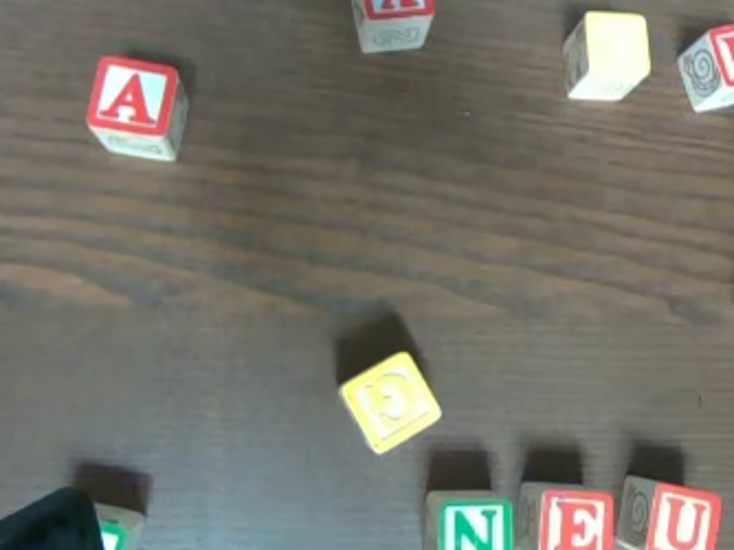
Q1. gripper too close to the red-edged cube near (563,533). which way should it move sideways, left or right?
A) right B) left
A1. B

Q2. Compared to the yellow cube near (607,45), which way vertically is the red-edged cube near (563,533) in the image, down or up?
A) up B) down
A2. B

Q3. Is the yellow cube near (607,45) currently positioned left of the claw?
A) No B) Yes
A3. A

